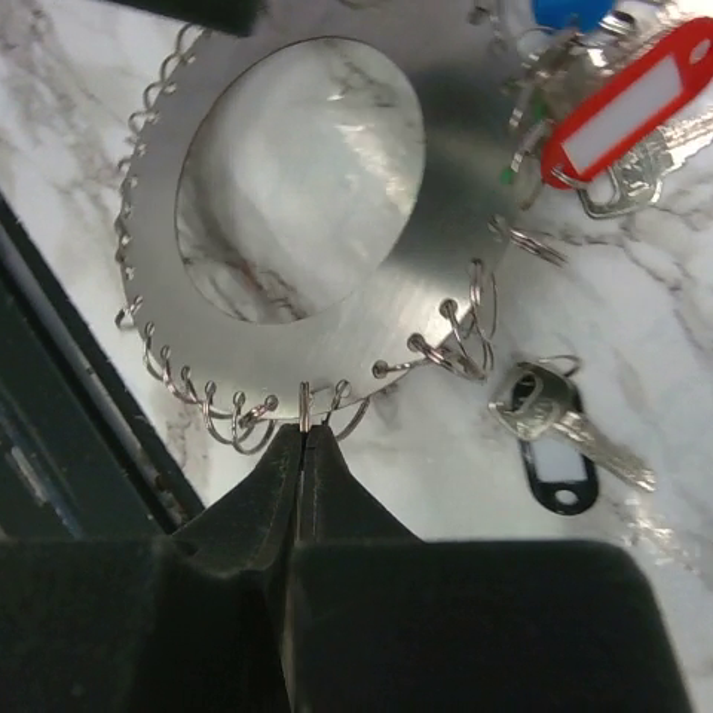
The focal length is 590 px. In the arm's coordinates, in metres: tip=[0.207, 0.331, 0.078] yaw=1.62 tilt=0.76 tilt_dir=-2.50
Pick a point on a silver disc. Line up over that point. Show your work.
Silver disc: at (431, 40)
Spot straight below the gripper: (345, 409)
Error right in the image ≈ 0.016 m
Error up in the image ≈ 0.099 m
Image right, in the arm's axes = (cos(yaw), sin(yaw)) = (cos(1.62), sin(1.62)) = (-0.049, 0.999)
Image up, in the arm's axes = (-sin(yaw), cos(yaw)) = (-0.999, -0.049)
Move = error right * image right + error up * image up = 0.016 * (-0.049, 0.999) + 0.099 * (-0.999, -0.049) = (-0.100, 0.011) m
Goal = tip + move = (0.207, 0.331) + (-0.100, 0.011) = (0.107, 0.342) m
Distance to move = sqrt((-0.100)^2 + 0.011^2) = 0.101 m
Already lined up (within 0.02 m)? 0.101 >= 0.02, so no
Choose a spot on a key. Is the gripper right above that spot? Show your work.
Key: at (545, 415)
Spot straight below the gripper: (345, 409)
Error right in the image ≈ 0.051 m
Error up in the image ≈ -0.006 m
Image right, in the arm's axes = (cos(yaw), sin(yaw)) = (cos(1.62), sin(1.62)) = (-0.049, 0.999)
Image up, in the arm's axes = (-sin(yaw), cos(yaw)) = (-0.999, -0.049)
Move = error right * image right + error up * image up = 0.051 * (-0.049, 0.999) + (-0.006) * (-0.999, -0.049) = (0.003, 0.051) m
Goal = tip + move = (0.207, 0.331) + (0.003, 0.051) = (0.210, 0.382) m
Distance to move = sqrt(0.003^2 + 0.051^2) = 0.051 m
Lined up (within 0.02 m)? 0.051 >= 0.02, so no
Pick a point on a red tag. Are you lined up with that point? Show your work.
Red tag: at (661, 82)
Spot straight below the gripper: (345, 409)
Error right in the image ≈ 0.071 m
Error up in the image ≈ 0.085 m
Image right, in the arm's axes = (cos(yaw), sin(yaw)) = (cos(1.62), sin(1.62)) = (-0.049, 0.999)
Image up, in the arm's axes = (-sin(yaw), cos(yaw)) = (-0.999, -0.049)
Move = error right * image right + error up * image up = 0.071 * (-0.049, 0.999) + 0.085 * (-0.999, -0.049) = (-0.088, 0.067) m
Goal = tip + move = (0.207, 0.331) + (-0.088, 0.067) = (0.119, 0.398) m
Distance to move = sqrt((-0.088)^2 + 0.067^2) = 0.111 m
Lined up (within 0.02 m)? 0.111 >= 0.02, so no
